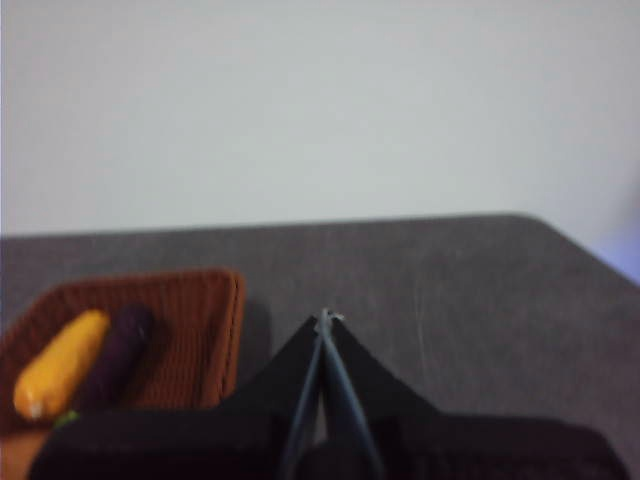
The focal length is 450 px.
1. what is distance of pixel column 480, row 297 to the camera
54.0 cm
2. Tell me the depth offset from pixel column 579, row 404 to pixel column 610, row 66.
30.6 cm
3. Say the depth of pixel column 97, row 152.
71.0 cm
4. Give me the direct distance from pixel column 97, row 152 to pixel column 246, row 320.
40.8 cm
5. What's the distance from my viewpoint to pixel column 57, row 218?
75.7 cm
